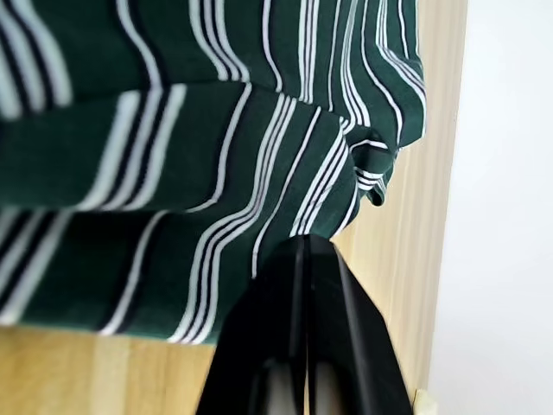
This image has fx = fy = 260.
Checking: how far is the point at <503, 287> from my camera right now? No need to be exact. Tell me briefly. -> About 527 mm.
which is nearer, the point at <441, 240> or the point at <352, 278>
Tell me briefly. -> It looks like the point at <352, 278> is nearer.
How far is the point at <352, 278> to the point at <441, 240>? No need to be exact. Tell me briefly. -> Around 630 mm, point to point.
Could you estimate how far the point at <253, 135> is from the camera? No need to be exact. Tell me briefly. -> 75 mm from the camera.
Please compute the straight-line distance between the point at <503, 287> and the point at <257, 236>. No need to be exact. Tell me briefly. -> Roughly 643 mm.
